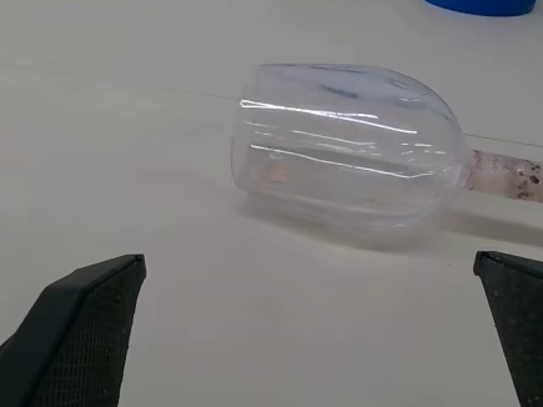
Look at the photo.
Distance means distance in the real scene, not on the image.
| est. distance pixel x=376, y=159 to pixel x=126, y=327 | 15cm |
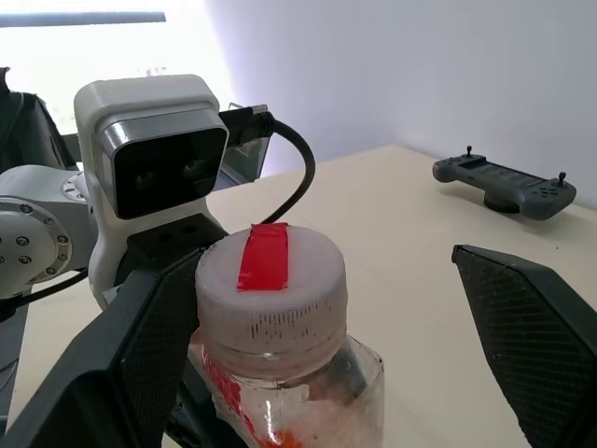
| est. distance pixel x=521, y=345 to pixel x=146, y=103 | 13cm |
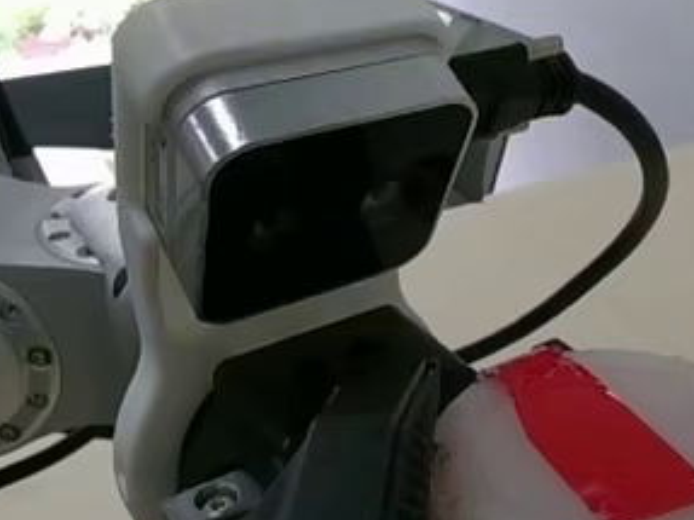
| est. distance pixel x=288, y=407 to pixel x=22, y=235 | 11cm |
